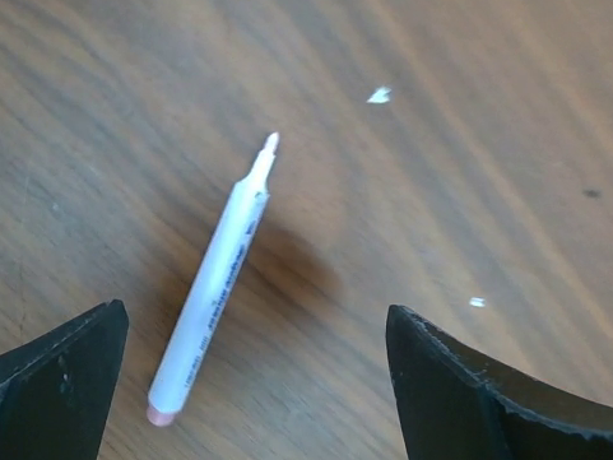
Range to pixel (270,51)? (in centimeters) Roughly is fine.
about 18 cm
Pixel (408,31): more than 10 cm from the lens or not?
yes
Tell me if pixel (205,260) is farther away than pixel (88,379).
yes
